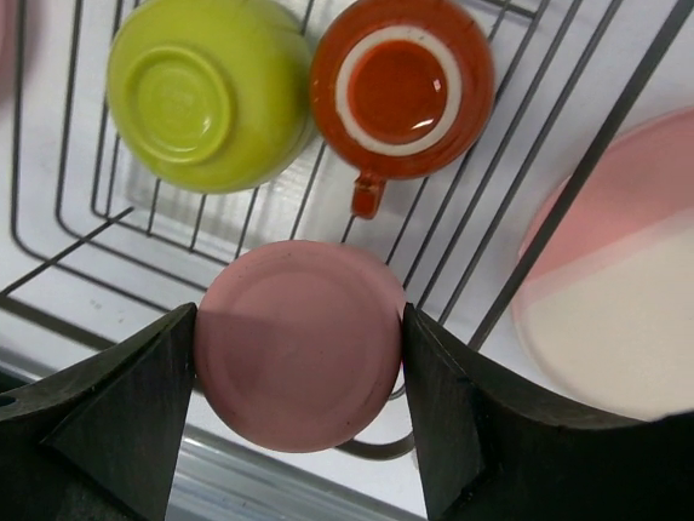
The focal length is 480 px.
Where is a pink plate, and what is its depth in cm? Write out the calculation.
Location: (297, 347)
Edge pixels: (297, 241), (297, 451)
Span in pixels = 451 − 241 = 210 px
Real span ≈ 6.0 cm
Depth = focal length × real span / span in pixels = 480 × 6.0 / 210 = 13.7 cm
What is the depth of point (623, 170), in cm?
26.2
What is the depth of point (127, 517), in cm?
9.4
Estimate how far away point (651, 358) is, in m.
0.31
